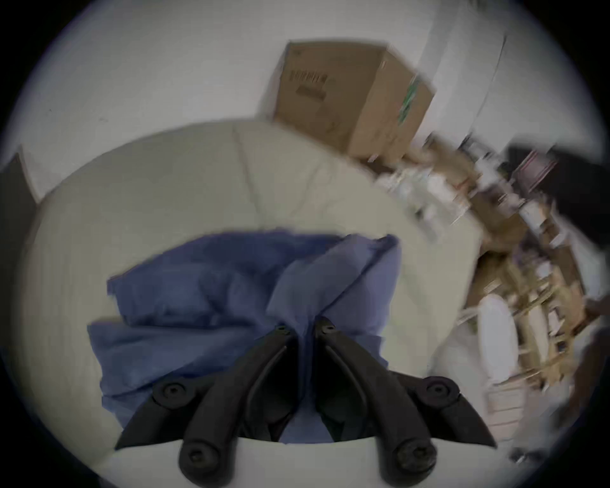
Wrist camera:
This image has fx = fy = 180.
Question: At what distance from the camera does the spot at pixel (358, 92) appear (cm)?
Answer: 45.2 cm

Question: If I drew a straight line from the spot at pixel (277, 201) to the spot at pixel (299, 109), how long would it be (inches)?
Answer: 26.1 in

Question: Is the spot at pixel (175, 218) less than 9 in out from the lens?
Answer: no

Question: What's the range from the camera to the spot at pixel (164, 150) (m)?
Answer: 0.431 m

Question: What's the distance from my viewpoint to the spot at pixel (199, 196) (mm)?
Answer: 317 mm

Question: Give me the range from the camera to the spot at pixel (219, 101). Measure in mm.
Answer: 647 mm

